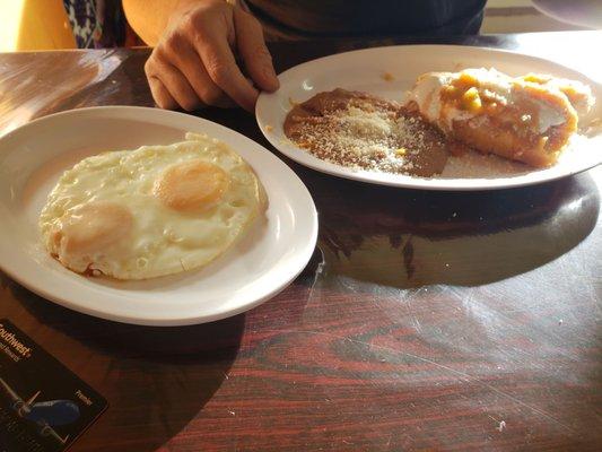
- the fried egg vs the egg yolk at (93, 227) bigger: fried egg
